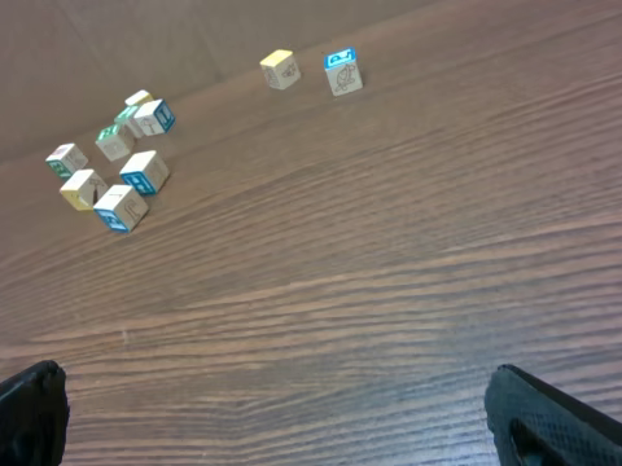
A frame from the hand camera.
The surface at [450, 20] is at a depth of 45 centimeters.
The range from the camera to the surface at [459, 236] is 25 centimeters.
From where the picture was taken, the surface at [70, 343] is about 30 centimeters away.
The surface at [157, 55] appears at a camera distance of 53 centimeters.
Looking through the camera, the surface at [503, 108] is about 32 centimeters away.
The depth of the surface at [342, 207] is 30 centimeters.
The surface at [288, 254] has a depth from the camera of 29 centimeters.
